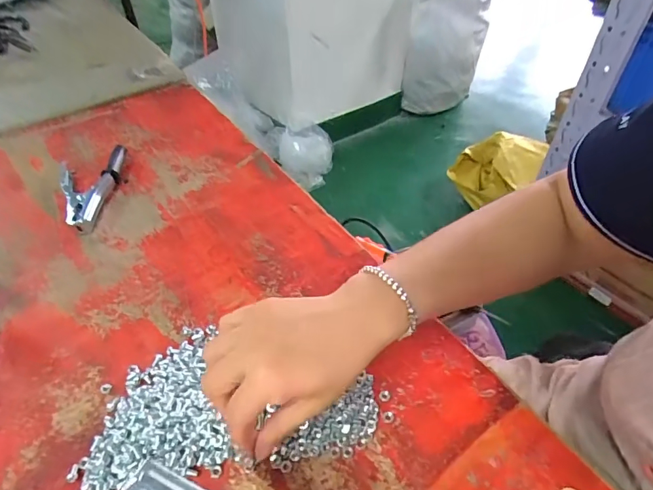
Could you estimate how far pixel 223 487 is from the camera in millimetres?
306

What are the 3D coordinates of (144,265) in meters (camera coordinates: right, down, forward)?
(-0.192, 0.022, 0.453)

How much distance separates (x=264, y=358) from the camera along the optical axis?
0.266 m

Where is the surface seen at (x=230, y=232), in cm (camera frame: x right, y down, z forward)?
(-10.7, -1.4, 48.2)

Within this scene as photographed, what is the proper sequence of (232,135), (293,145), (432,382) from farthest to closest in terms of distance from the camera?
(293,145), (232,135), (432,382)

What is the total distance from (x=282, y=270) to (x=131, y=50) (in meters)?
0.632

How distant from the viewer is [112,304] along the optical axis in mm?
416

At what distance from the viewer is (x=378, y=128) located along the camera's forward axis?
2271 millimetres

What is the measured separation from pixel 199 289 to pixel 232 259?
4.8cm

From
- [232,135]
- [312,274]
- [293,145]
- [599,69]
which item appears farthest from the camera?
[293,145]

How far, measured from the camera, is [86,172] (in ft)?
1.868

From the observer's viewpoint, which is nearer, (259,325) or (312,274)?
(259,325)

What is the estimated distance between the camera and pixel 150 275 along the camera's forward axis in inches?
17.46

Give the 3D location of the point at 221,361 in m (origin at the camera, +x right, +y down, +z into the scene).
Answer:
(-0.069, 0.075, 0.281)

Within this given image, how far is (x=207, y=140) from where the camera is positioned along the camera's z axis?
0.619 meters

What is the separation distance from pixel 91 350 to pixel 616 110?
1.224 metres

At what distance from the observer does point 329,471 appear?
31.5 centimetres

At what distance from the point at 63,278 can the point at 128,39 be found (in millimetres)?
610

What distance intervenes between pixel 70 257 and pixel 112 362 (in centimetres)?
15.9

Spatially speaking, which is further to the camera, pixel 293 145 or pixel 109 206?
pixel 293 145

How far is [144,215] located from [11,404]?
23.6cm

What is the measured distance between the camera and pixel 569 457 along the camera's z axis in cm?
32.2

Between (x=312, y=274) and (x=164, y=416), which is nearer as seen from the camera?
(x=164, y=416)
